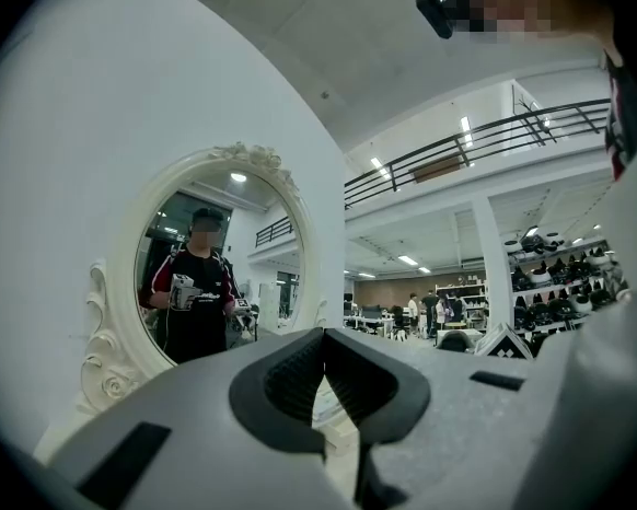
Depth to the surface at (464, 164), please.
a: 9.3 feet
b: 13.4 feet
c: 19.2 feet
d: 6.5 feet
Answer: d
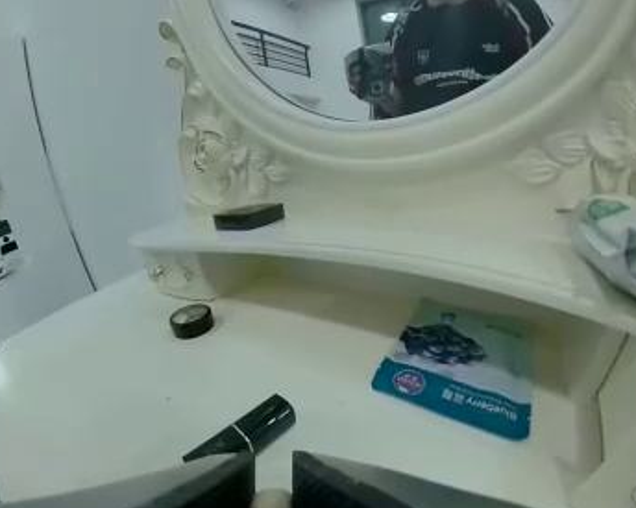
Depth to the black tube @ (243, 427), please.
Answer: 0.5 feet
